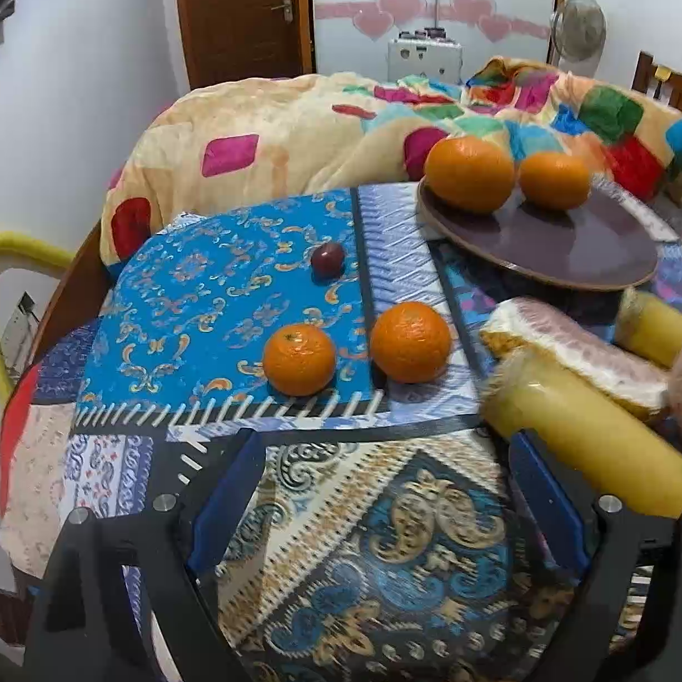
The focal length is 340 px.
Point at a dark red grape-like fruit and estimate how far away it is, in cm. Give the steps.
Pixel: (326, 261)
Endpoints: (327, 242), (327, 279)
Apparent span = 279 − 242 = 37 px
Physical span ≈ 2.3 cm
Depth = focal length × physical span / apparent span = 340 × 2.3 / 37 = 21.1 cm
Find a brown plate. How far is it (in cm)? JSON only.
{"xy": [595, 246], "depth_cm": 22.0}
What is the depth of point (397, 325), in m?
0.144
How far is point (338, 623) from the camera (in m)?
0.088
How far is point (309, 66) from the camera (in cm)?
141.0
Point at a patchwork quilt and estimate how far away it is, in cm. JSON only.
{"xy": [230, 145], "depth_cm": 42.9}
